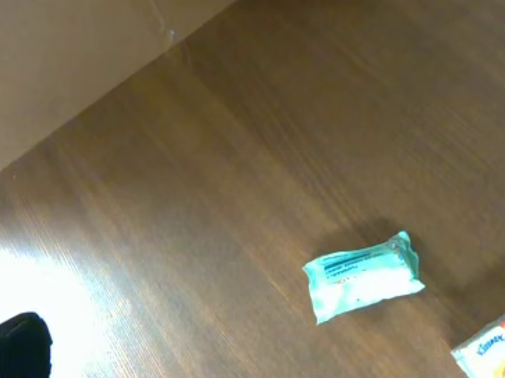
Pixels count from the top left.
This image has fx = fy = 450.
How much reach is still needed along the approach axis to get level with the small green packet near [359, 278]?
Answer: Approx. 0.290 m
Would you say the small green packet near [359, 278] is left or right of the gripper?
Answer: Right
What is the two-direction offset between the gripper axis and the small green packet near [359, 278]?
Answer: Right: 0.056 m, down: 0.216 m
